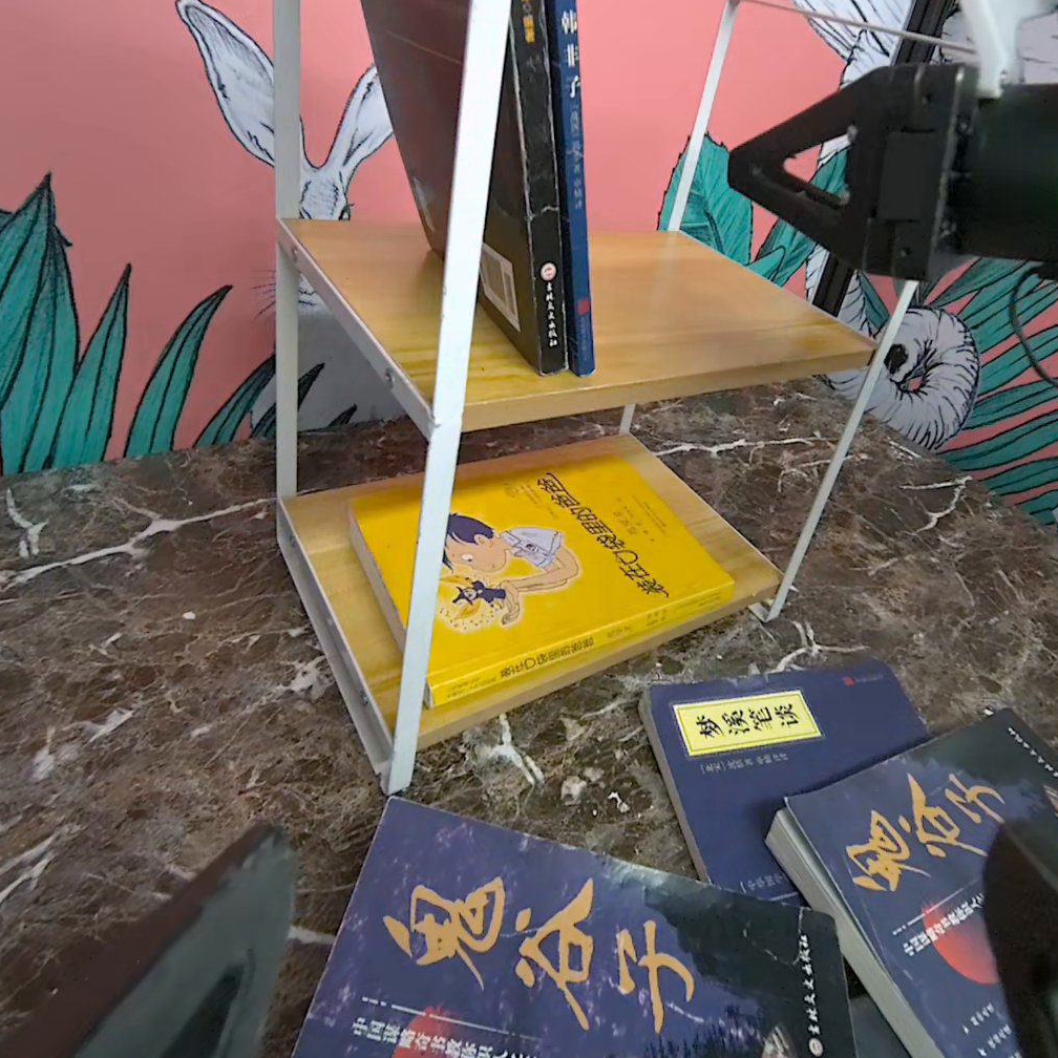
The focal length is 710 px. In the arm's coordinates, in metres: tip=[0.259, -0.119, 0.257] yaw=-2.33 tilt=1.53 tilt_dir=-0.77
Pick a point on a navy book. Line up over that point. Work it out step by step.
Navy book: at (537, 973)
Going straight down, the gripper lands: below the image
Gap right in the image ≈ 0.007 m
Gap up in the image ≈ 0.096 m
Image right, in the arm's axes = (cos(yaw), sin(yaw)) = (cos(-2.33), sin(-2.33)) = (-0.688, -0.725)
Image up, in the arm's axes = (-sin(yaw), cos(yaw)) = (0.725, -0.688)
Move = gap right · image right + gap up · image up = 0.007 · (-0.688, -0.725) + 0.096 · (0.725, -0.688) = (0.065, -0.071) m
Target = tip + move = (0.259, -0.119) + (0.065, -0.071) = (0.324, -0.190) m
Length of the move = √(0.065² + (-0.071)²) = 0.096 m
Lined up before the move (within 0.02 m)? 0.096 ≥ 0.02, so no
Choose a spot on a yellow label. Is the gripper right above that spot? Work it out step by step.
Yellow label: at (761, 720)
Going straight down, the gripper lands: below the image
Gap right in the image ≈ 0.131 m
Gap up in the image ≈ 0.247 m
Image right, in the arm's axes = (cos(yaw), sin(yaw)) = (cos(-2.33), sin(-2.33)) = (-0.688, -0.725)
Image up, in the arm's axes = (-sin(yaw), cos(yaw)) = (0.725, -0.688)
Move = gap right · image right + gap up · image up = 0.131 · (-0.688, -0.725) + 0.247 · (0.725, -0.688) = (0.089, -0.265) m
Target = tip + move = (0.259, -0.119) + (0.089, -0.265) = (0.348, -0.384) m
Length of the move = √(0.089² + (-0.265)²) = 0.280 m
Lined up (within 0.02 m)? 0.280 ≥ 0.02, so no
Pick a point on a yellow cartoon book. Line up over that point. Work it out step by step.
Yellow cartoon book: at (579, 567)
Going straight down, the gripper lands: below the image
Gap right in the image ≈ 0.009 m
Gap up in the image ≈ 0.302 m
Image right, in the arm's axes = (cos(yaw), sin(yaw)) = (cos(-2.33), sin(-2.33)) = (-0.688, -0.725)
Image up, in the arm's axes = (-sin(yaw), cos(yaw)) = (0.725, -0.688)
Move = gap right · image right + gap up · image up = 0.009 · (-0.688, -0.725) + 0.302 · (0.725, -0.688) = (0.213, -0.214) m
Target = tip + move = (0.259, -0.119) + (0.213, -0.214) = (0.472, -0.333) m
Length of the move = √(0.213² + (-0.214)²) = 0.302 m
Lined up before the move (within 0.02 m)? 0.302 ≥ 0.02, so no
